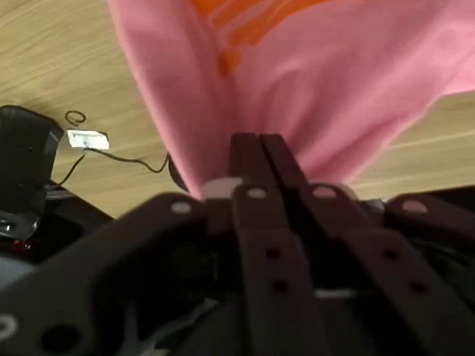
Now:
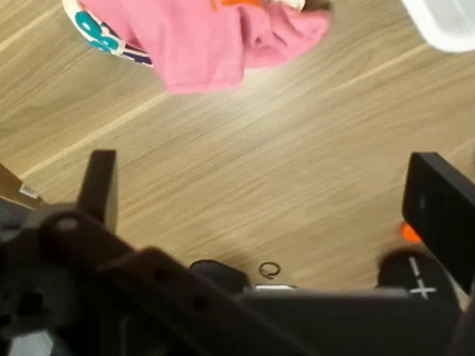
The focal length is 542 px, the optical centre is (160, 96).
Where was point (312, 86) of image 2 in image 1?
out of view
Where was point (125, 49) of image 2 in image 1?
out of view
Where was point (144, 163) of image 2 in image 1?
out of view
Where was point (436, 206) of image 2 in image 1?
on the gripper
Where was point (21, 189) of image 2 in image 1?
out of view
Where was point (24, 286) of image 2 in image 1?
on the gripper
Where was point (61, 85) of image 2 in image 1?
out of view
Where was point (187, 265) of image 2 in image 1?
out of view
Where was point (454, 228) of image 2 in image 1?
on the gripper
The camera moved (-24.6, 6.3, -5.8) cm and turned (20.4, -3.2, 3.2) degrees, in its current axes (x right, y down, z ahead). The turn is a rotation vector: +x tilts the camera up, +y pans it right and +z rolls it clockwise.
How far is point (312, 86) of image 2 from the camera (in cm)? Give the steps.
Same point in image 1: out of view, so can't triangulate
Depth by eye ≈ 63.0 cm
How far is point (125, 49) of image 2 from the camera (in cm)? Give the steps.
Same point in image 1: out of view, so can't triangulate
Depth by eye ≈ 55.6 cm
